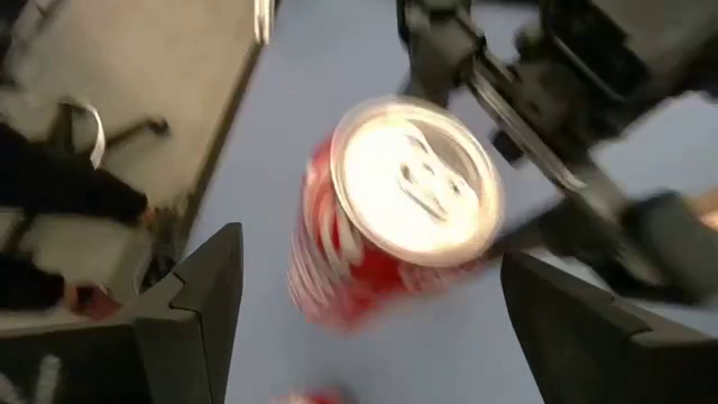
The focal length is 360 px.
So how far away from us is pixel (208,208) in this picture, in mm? 377 millimetres.
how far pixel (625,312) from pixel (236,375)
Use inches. 13 inches.
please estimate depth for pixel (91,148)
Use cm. 112 centimetres.
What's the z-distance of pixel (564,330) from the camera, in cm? 8 centimetres.
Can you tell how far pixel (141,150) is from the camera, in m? 1.25 metres.
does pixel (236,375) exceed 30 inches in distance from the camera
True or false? False.
